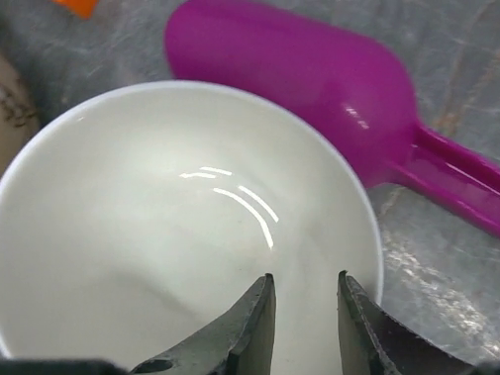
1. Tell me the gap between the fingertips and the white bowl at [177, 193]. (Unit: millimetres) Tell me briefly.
Straight-line range from the fingertips to the white bowl at [177, 193]: 69 millimetres.
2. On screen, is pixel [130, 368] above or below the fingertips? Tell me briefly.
In the photo, pixel [130, 368] is below the fingertips.
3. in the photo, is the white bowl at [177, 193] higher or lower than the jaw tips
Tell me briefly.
The white bowl at [177, 193] is higher in the photo.
